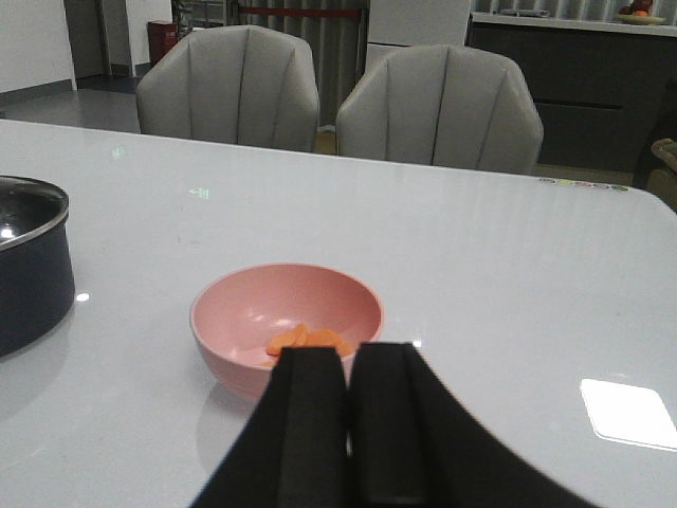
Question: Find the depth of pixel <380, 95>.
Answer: I'd estimate 1275mm.

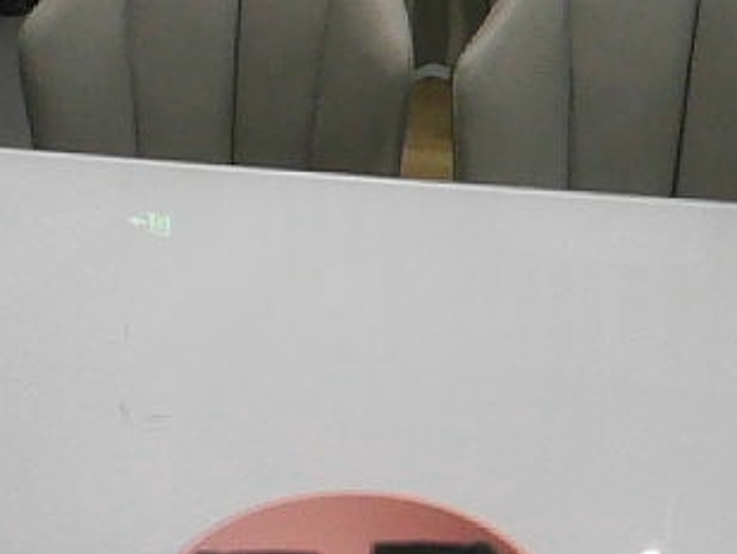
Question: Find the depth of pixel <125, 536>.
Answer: I'd estimate 514mm.

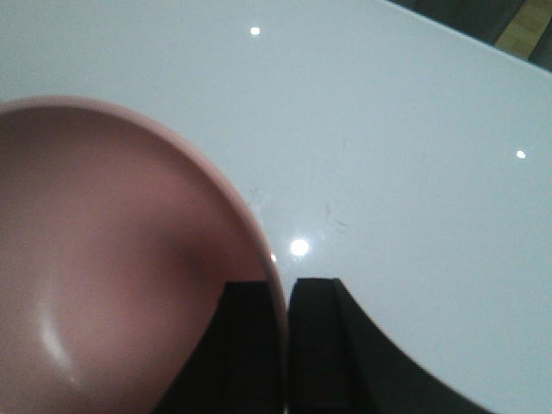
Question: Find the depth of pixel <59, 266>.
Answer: I'd estimate 179mm.

